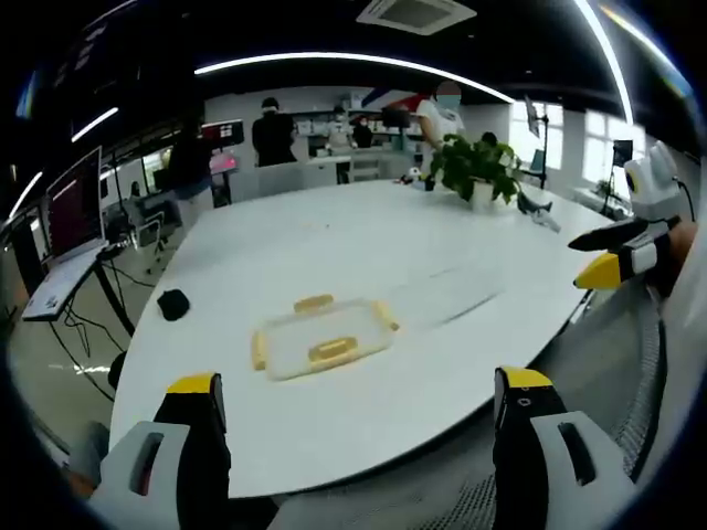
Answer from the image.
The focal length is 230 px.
How far is the surface at column 512, row 279 located from the surface at column 372, row 334, in millimetres? Just the number.
Answer: 318
The surface at column 255, row 197 vs the surface at column 230, row 131, which is nearer the lens?
Answer: surface at column 255, row 197
what is distance of the surface at column 372, row 334 to the camera
(Unit: millimetres) Just the number.
Answer: 319
Estimate the distance between the camera and the surface at column 362, row 315. (Unit: millimetres) Just the number.
Answer: 354
Seen from the camera, which is farther off, the surface at column 512, row 279 or the surface at column 206, row 115?
Answer: surface at column 206, row 115
